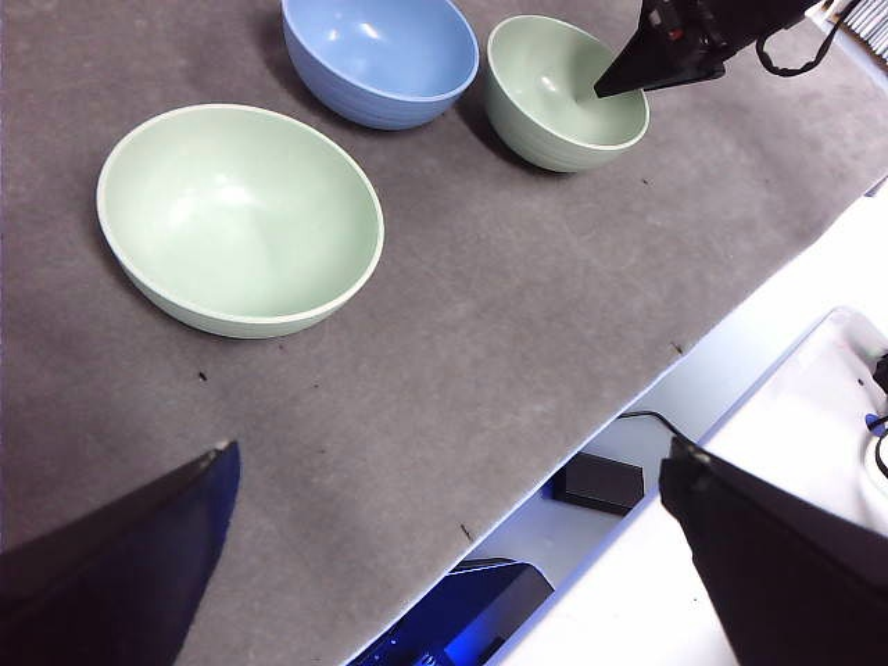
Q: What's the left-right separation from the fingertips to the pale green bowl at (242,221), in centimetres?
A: left: 12.4 cm
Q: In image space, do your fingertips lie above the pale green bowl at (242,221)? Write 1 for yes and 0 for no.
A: 0
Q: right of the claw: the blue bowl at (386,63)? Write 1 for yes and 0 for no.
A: 0
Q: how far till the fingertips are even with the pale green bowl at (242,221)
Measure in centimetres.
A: 25.5 cm
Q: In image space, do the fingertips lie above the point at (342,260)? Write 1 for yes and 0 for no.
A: 0
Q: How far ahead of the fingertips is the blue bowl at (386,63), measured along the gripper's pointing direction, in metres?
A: 0.417 m
